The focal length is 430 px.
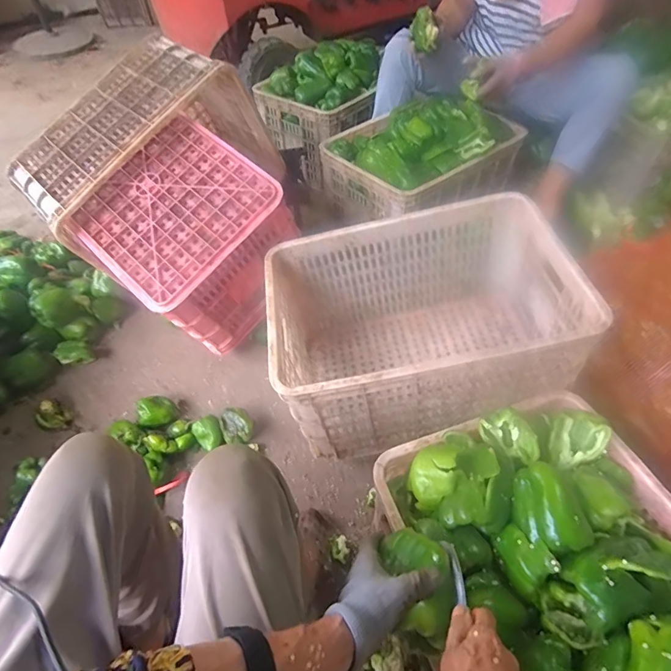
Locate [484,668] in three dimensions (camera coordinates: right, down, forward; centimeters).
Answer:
(11.9, 26.5, 34.5)

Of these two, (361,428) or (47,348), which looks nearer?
(361,428)

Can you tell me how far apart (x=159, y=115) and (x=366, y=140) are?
2.095ft

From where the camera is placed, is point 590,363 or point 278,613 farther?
point 590,363

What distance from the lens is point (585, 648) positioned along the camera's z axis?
480 mm

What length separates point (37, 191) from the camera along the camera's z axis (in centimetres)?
98.8

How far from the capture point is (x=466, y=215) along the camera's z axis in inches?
35.70

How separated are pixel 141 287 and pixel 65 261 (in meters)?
0.69

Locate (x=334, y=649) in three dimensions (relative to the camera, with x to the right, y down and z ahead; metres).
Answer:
(-0.001, 0.263, 0.363)

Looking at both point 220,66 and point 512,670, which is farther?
point 220,66

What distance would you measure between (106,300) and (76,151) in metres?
0.44

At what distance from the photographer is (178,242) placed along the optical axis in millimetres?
882

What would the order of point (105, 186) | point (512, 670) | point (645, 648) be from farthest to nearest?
point (105, 186) → point (645, 648) → point (512, 670)

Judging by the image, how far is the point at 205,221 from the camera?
35.22 inches

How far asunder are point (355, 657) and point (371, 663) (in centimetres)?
39.4

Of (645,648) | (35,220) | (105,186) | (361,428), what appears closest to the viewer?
(645,648)

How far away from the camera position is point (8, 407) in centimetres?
109.9

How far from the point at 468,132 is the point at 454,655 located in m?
1.29

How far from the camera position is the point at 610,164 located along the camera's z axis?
4.958ft

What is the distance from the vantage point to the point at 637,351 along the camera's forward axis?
833 mm

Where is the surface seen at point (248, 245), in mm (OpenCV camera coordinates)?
(-183, -188, 913)

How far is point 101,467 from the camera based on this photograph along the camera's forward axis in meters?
0.48

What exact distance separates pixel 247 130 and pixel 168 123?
0.839ft
